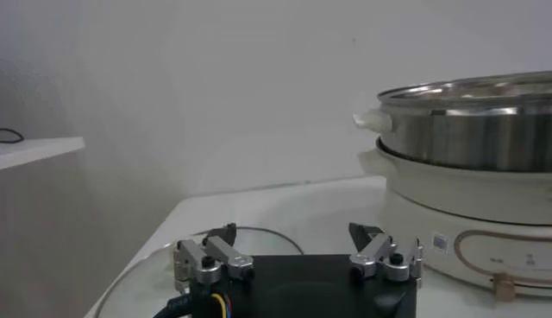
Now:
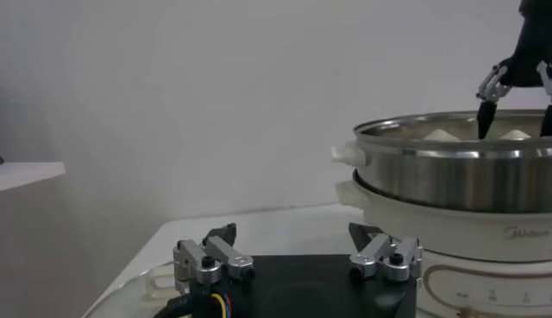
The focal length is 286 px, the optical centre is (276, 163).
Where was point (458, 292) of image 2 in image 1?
[490, 257]
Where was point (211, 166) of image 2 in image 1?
[227, 143]
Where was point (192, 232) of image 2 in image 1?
[208, 209]
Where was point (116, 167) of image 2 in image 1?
[134, 146]
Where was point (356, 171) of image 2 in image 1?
[380, 140]
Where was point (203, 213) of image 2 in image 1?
[220, 190]
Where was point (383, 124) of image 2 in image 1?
[408, 92]
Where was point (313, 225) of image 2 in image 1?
[332, 200]
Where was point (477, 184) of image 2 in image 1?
[516, 142]
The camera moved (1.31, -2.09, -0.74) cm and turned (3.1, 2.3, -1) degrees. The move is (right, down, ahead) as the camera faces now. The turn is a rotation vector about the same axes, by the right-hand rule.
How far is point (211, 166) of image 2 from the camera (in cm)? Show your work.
In image 1: (227, 143)
Lens distortion: small
Without the rotation = (227, 143) rotated by (-3.1, -2.3, 1) degrees = (215, 157)
Shift in y = 157 - 166 = -9 px, too small to triangulate
Depth by eye ≈ 69.5 cm
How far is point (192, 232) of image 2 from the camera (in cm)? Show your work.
In image 1: (208, 209)
Lens distortion: small
Without the rotation = (208, 209) rotated by (-3.1, -2.3, 1) degrees = (194, 224)
Shift in y = 224 - 232 = -8 px, too small to triangulate
Depth by eye ≈ 64.8 cm
